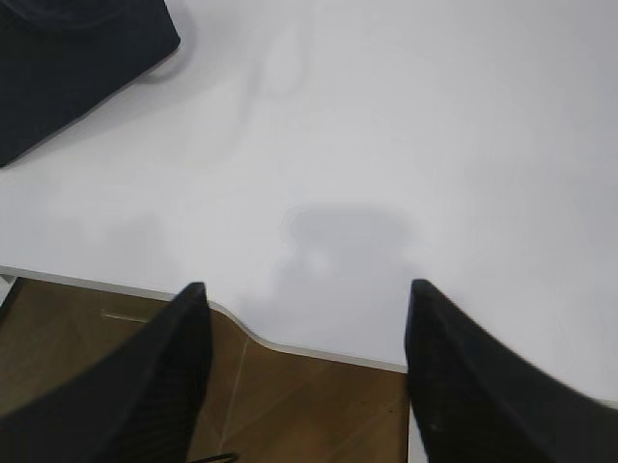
<question>Has the lunch bag at (77,58) got more than 20 cm of space between it and the camera?
[A] No
[B] Yes</question>
<answer>B</answer>
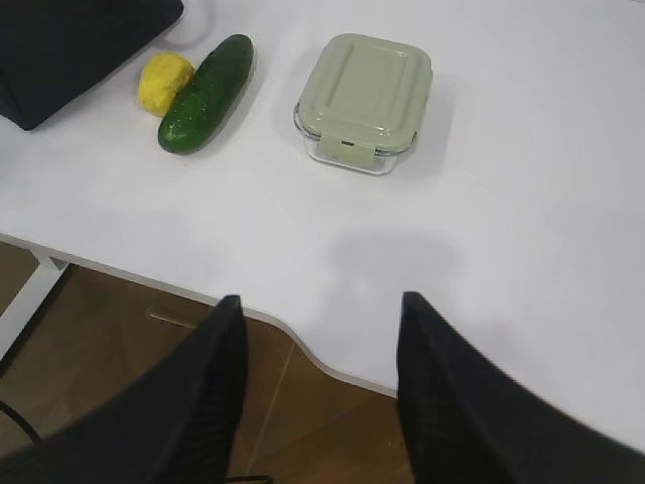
<question>Has the cucumber at (206,93) got more than 100 cm of space between it and the camera?
[A] Yes
[B] No</question>
<answer>B</answer>
